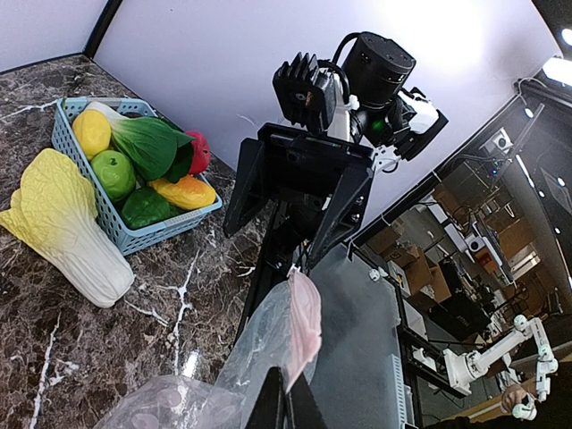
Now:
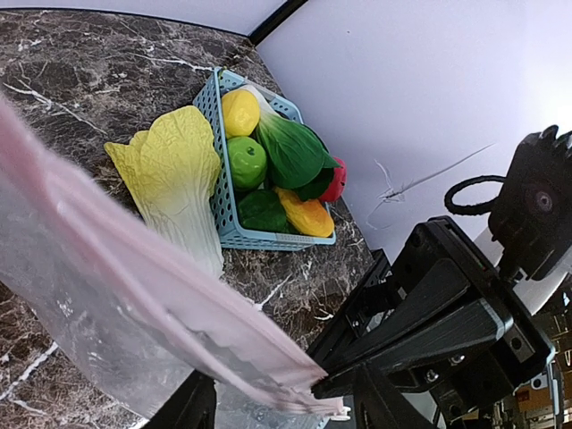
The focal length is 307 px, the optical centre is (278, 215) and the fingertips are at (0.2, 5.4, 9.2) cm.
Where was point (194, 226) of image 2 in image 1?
[91, 249]
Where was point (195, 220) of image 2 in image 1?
[89, 243]
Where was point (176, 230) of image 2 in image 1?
[79, 259]
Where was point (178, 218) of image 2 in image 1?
[76, 249]
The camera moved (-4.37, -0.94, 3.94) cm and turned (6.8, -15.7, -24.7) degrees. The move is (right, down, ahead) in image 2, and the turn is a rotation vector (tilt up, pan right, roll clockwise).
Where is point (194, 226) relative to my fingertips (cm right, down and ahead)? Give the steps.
In image 1: (91, 249)
Lens distortion: too large to triangulate
Depth by eye ~ 32.2 cm
Right of the camera ~ -9.0 cm
Down from the camera ~ 1.2 cm
Offset = (right, down, depth) - fingertips = (-9.0, 1.2, 32.2) - (0.2, 5.4, 9.2) = (-9.2, -4.2, 23.0) cm
Between the fingers? no
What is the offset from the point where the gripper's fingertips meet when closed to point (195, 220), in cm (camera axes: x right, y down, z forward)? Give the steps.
In image 1: (89, 243)
Lens distortion: too large to triangulate
Depth by eye ~ 32.5 cm
Right of the camera ~ -9.0 cm
Down from the camera ~ 0.5 cm
Offset = (right, down, depth) - fingertips = (-9.0, 0.5, 32.5) - (0.2, 5.4, 9.2) = (-9.2, -4.9, 23.3) cm
Between the fingers? no
